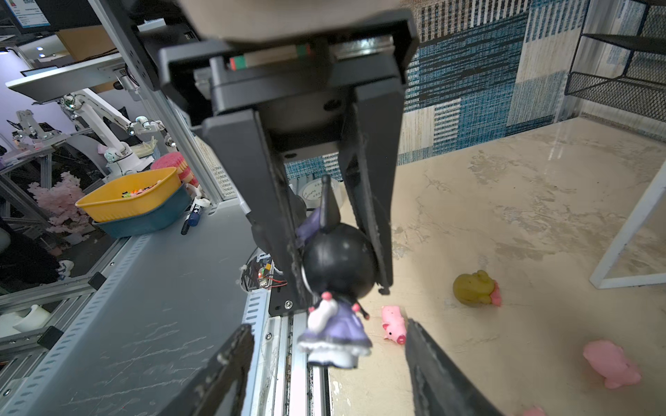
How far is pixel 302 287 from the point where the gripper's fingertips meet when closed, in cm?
2.1

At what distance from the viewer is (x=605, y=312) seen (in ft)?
0.904

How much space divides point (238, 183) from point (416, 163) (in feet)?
1.958

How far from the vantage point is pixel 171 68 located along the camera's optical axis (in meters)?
0.086

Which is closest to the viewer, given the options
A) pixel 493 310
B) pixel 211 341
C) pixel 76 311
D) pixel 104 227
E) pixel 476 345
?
pixel 476 345

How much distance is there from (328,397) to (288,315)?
0.400 ft

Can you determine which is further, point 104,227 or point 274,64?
point 104,227

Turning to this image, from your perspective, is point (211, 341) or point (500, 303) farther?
point (211, 341)

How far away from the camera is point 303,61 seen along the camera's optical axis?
87 mm

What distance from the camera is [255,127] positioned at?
3.26 inches

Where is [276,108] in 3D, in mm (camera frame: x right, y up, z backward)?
(-20, 34, -89)

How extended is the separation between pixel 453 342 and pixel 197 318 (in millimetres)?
398

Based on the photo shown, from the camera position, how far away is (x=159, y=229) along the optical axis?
65.2 cm

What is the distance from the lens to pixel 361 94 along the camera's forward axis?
0.087m

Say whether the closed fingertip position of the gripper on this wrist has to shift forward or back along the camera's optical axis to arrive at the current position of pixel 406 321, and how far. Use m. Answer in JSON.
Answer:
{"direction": "forward", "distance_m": 0.227}

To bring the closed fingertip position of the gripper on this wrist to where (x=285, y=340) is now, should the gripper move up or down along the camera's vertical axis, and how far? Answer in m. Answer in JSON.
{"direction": "down", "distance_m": 0.136}

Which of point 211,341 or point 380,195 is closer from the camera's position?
point 380,195

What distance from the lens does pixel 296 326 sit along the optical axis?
35.5 centimetres

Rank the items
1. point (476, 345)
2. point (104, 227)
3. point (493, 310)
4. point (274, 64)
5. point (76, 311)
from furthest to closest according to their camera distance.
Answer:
point (104, 227), point (76, 311), point (493, 310), point (476, 345), point (274, 64)

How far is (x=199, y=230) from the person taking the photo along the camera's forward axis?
2.013ft

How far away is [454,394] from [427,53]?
665 mm

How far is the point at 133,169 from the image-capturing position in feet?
3.360

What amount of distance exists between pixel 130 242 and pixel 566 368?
893mm

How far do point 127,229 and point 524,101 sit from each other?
113.7 cm

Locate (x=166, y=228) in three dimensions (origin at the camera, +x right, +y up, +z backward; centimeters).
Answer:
(-45.6, -6.2, -65.6)

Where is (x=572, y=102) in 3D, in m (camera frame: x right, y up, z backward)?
(0.643, 0.255, -0.618)

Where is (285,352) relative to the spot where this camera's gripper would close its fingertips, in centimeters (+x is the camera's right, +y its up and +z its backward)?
(-6.1, -14.4, -23.6)
